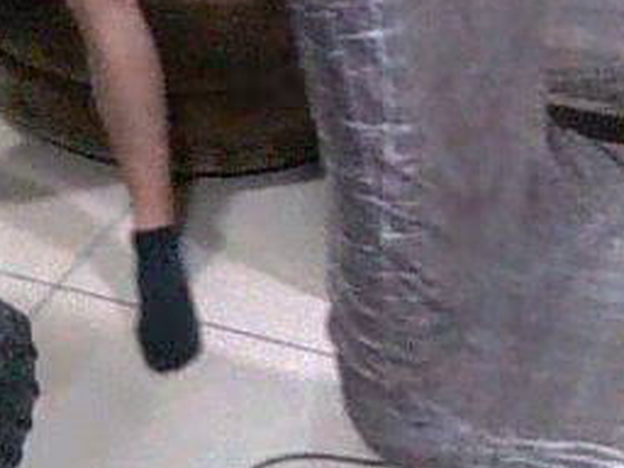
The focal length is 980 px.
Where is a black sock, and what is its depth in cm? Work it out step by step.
Location: (166, 325)
Opposite edges: (151, 230), (174, 369)
Apparent size = √((174 − 151)² + (369 − 230)²) = 141 px
Real size ≈ 19.3 cm
Distance = focal length × real size ÷ apparent size = 980 × 19.3 ÷ 141 = 134.1 cm
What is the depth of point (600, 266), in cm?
72.5
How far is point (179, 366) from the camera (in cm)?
124.2
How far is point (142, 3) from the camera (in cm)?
139.0
